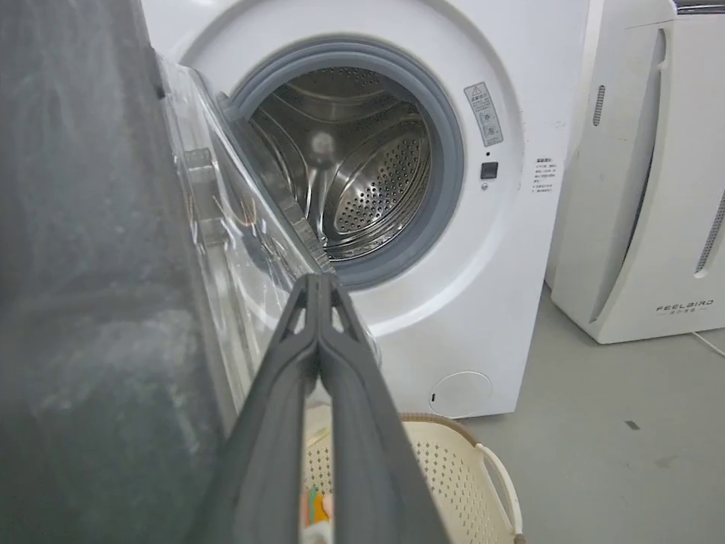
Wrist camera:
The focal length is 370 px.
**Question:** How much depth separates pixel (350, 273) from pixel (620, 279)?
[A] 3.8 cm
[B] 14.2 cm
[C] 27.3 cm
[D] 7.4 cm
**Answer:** C

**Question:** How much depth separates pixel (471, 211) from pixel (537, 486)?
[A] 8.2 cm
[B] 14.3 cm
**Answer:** A

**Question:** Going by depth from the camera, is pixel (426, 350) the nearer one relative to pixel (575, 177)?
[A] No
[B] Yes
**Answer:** B

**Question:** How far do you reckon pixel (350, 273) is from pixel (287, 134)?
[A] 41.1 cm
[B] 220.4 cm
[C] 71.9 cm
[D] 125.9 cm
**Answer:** A

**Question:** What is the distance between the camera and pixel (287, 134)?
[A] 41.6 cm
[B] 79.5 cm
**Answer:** B

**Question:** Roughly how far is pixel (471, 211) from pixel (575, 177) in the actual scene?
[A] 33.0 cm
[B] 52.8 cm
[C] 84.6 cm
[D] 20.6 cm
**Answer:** B

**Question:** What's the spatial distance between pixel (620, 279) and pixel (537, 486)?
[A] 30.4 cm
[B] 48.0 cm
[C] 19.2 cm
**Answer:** B

